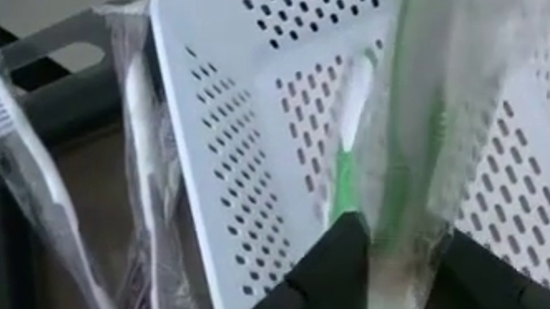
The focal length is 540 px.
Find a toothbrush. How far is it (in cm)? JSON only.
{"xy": [19, 153], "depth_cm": 21.3}
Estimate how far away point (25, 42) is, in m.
0.218
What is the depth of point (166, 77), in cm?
19.2
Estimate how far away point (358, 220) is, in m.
0.100
